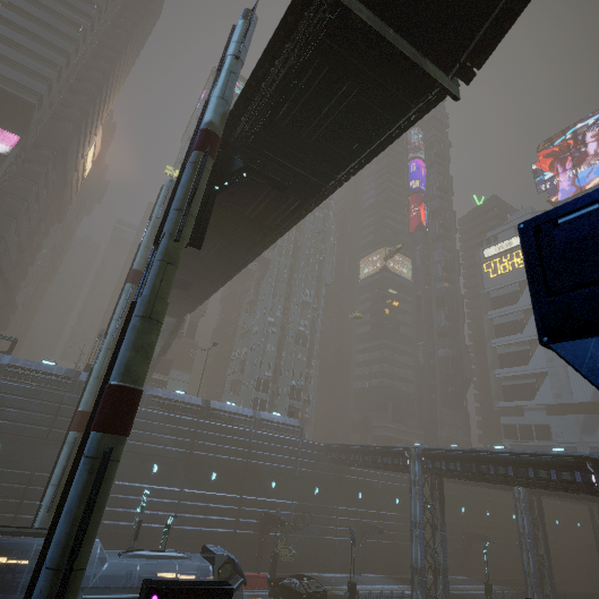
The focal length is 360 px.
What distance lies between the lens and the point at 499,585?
46858 millimetres

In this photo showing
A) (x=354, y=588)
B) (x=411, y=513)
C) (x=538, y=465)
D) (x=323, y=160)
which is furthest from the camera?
(x=411, y=513)

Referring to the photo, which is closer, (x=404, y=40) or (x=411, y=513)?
(x=404, y=40)

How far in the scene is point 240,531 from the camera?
35479 mm

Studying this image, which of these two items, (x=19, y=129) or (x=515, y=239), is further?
(x=515, y=239)

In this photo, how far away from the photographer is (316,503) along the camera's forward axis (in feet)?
134

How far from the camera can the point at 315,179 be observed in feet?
51.1

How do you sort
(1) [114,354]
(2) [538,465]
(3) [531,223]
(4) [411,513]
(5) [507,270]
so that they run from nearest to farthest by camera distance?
1. (3) [531,223]
2. (1) [114,354]
3. (2) [538,465]
4. (4) [411,513]
5. (5) [507,270]

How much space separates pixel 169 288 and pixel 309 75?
8048 millimetres

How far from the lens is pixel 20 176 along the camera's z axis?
4585 cm

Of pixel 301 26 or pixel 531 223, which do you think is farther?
pixel 301 26

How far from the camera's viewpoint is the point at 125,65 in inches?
2557

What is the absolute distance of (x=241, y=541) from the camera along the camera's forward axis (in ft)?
116

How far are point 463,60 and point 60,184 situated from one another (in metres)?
67.9

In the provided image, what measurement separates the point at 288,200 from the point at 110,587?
1992 centimetres

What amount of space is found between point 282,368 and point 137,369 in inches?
2076

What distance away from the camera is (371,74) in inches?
434

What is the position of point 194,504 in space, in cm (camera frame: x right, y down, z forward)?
(-970, 1861, 3386)

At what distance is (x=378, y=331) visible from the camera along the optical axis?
77.1 metres

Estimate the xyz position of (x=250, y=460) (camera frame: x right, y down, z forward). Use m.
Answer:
(-5.10, 16.40, 38.06)

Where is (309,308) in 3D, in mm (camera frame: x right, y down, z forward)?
(1681, 1493, 65833)

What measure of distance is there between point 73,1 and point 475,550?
96.3 m

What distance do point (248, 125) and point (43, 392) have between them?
29.1 meters
